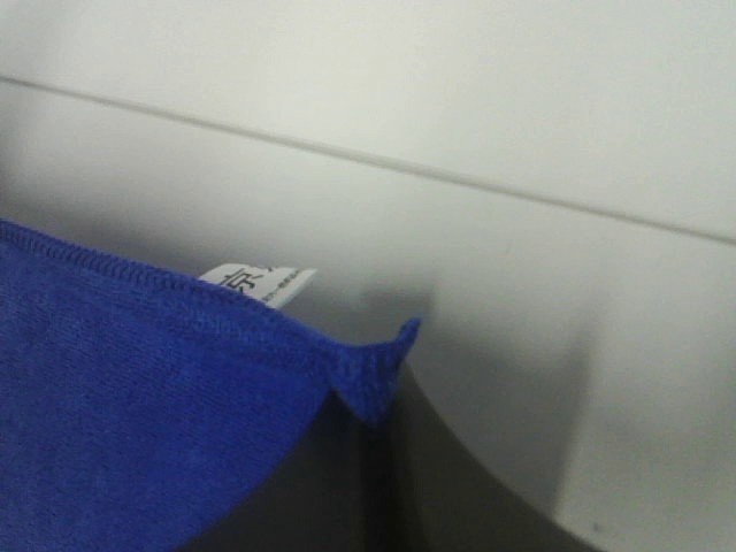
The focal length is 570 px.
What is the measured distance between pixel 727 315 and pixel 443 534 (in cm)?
13.3

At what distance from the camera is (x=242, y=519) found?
66 millimetres

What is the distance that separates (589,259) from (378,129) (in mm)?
88

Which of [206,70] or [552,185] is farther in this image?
[206,70]

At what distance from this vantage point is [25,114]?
0.942 ft

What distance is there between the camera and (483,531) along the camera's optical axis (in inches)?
2.49

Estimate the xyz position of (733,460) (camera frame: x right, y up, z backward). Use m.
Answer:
(0.094, -0.053, -0.150)

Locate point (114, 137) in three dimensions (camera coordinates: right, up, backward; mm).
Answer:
(-114, 54, -261)

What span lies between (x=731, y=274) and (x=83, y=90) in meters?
0.276

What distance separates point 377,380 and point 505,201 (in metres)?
0.100

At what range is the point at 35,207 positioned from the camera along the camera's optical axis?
0.877ft

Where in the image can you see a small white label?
(257,282)

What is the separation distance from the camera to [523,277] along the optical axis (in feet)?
0.589

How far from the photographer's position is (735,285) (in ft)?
0.526

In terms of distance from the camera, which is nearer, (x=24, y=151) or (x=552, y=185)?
(x=552, y=185)

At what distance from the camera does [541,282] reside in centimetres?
17.8

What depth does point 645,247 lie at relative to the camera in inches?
6.72

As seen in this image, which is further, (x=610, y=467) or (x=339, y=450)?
(x=610, y=467)
